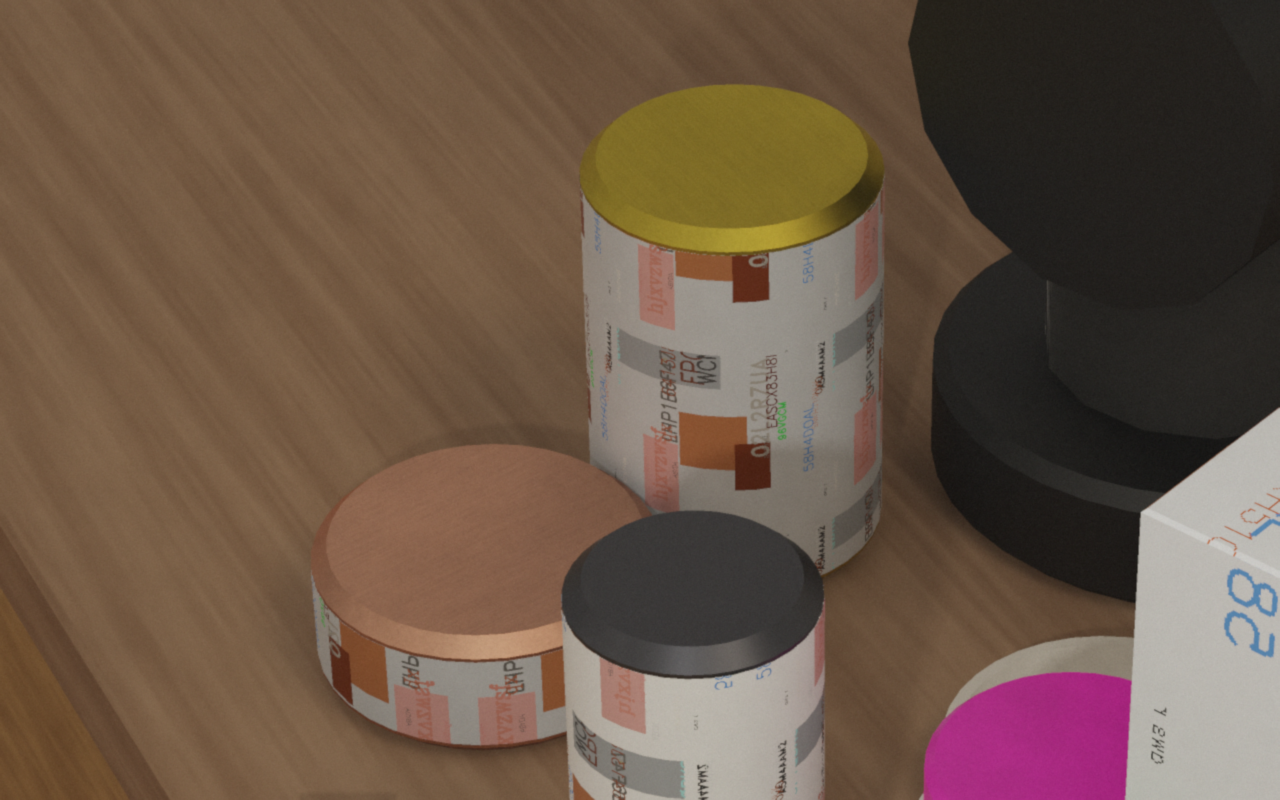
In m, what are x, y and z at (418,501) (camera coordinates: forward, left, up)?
(1.053, 0.054, -0.025)

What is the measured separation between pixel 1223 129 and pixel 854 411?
12.6 cm

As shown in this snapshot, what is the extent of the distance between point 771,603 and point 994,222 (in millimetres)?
217

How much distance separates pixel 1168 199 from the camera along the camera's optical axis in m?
1.004

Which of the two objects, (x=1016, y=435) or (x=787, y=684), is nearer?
(x=787, y=684)

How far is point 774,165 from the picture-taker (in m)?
1.034

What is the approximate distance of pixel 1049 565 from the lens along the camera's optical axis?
107.2cm

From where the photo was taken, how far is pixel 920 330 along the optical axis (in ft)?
3.840

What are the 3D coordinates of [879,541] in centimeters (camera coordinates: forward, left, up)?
(109.3, -6.1, -3.6)

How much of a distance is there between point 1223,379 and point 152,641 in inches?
10.73

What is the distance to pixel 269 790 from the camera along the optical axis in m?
1.019

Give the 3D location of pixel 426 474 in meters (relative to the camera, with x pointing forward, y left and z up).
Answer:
(1.062, 0.053, -0.018)

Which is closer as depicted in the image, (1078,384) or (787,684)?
(787,684)

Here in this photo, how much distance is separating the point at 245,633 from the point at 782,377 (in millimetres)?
151

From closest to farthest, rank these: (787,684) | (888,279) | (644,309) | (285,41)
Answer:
(787,684), (644,309), (888,279), (285,41)

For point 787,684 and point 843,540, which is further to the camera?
point 843,540

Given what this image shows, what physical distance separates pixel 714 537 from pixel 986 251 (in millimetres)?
345

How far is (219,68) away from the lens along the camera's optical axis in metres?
1.294

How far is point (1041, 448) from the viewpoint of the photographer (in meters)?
1.065

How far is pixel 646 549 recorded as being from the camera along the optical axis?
871 millimetres

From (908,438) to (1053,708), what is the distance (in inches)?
10.19

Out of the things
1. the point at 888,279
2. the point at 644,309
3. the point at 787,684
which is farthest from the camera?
the point at 888,279

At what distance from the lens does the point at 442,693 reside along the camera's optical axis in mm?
1015
